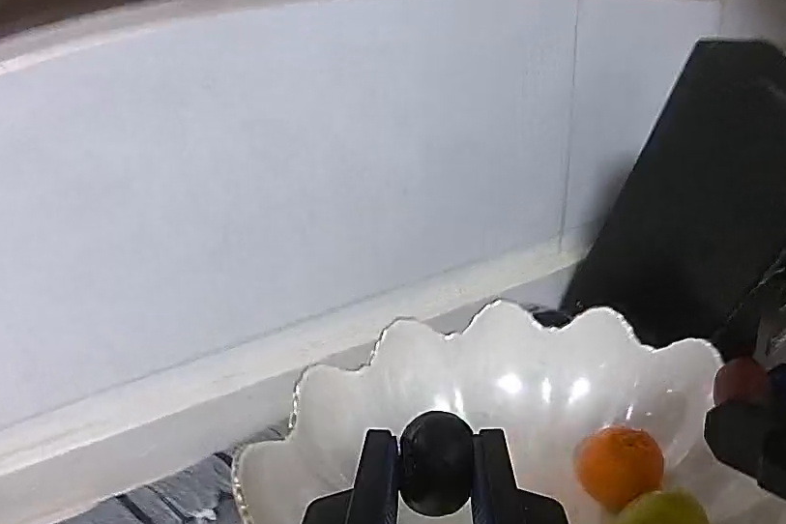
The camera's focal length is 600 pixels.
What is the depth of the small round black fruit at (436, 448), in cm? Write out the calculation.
Actual span: about 2.3 cm
Edge pixels: (436, 411), (436, 515)
Span in pixels = 515 - 411 = 104 px
Depth = focal length * actual span / span in pixels = 600 * 2.3 / 104 = 13.3 cm
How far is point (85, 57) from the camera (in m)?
0.219
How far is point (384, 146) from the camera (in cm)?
33.3
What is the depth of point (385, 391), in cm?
32.2
